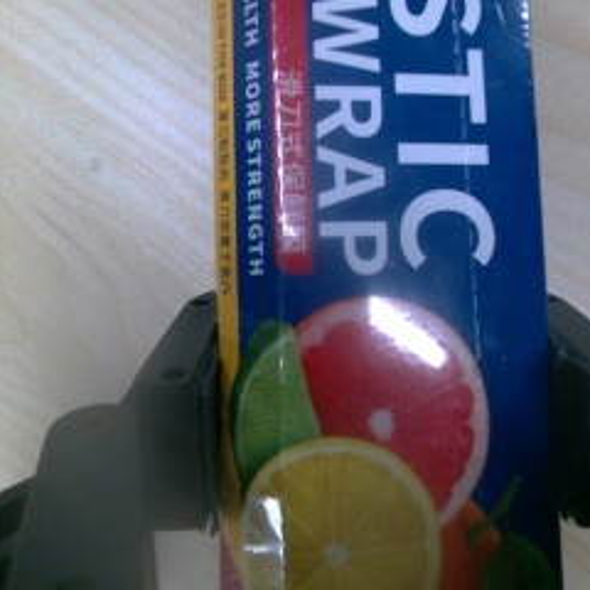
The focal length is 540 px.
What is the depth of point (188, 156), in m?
0.133
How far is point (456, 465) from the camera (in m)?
0.065
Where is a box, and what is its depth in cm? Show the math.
Location: (382, 288)
Edge pixels: (220, 297), (544, 290)
Size in the image = √((544 - 220)² + (297 - 290)²) = 324 px
Actual size ≈ 4.2 cm
Distance = focal length × actual size / size in the image = 540 × 4.2 / 324 = 7.0 cm
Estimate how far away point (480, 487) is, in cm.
6.6
